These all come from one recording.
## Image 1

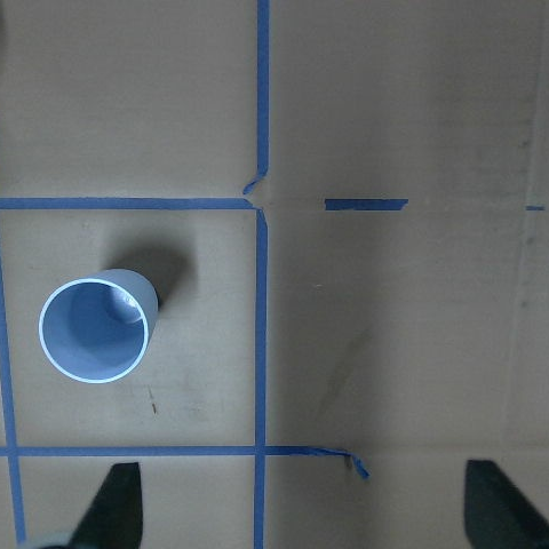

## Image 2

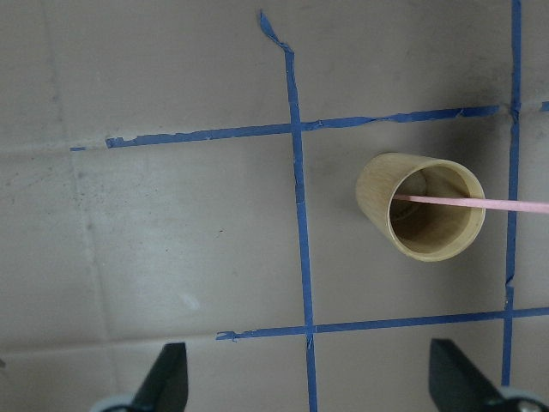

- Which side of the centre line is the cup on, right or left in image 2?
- Right
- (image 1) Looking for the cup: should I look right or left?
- Left
